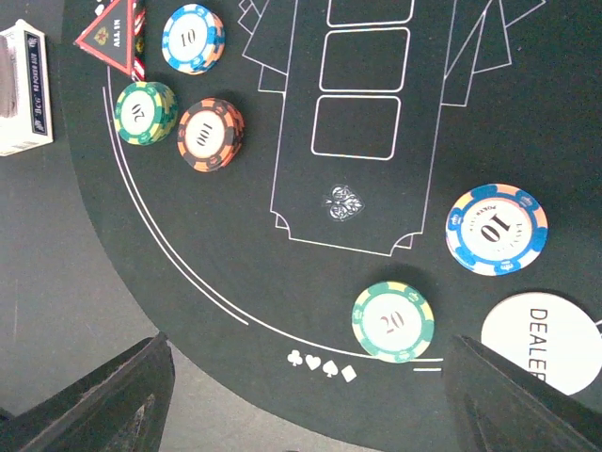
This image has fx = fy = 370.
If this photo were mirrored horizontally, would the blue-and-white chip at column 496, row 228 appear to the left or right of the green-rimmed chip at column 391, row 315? left
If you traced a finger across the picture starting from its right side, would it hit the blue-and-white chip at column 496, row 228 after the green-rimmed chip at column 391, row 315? no
